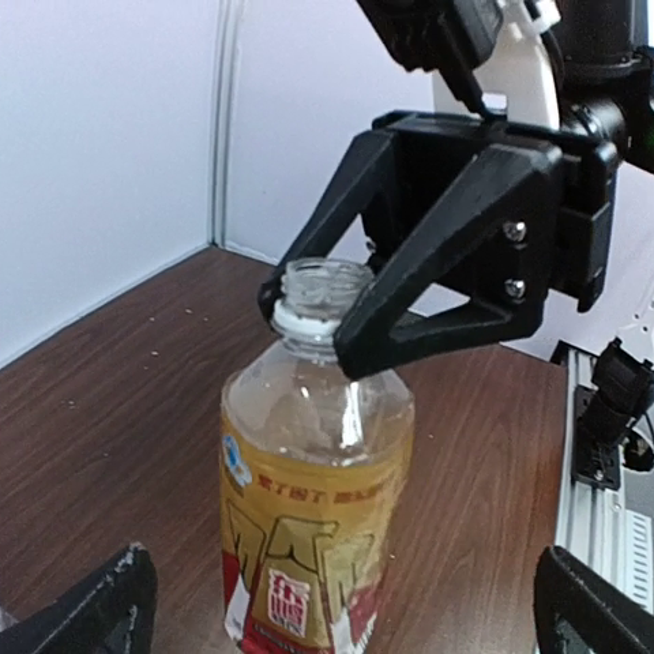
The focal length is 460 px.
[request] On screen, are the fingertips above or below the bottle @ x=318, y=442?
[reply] below
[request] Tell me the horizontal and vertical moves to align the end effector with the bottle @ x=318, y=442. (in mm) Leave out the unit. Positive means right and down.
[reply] -8, -9
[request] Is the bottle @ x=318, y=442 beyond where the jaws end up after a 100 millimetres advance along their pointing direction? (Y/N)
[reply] N
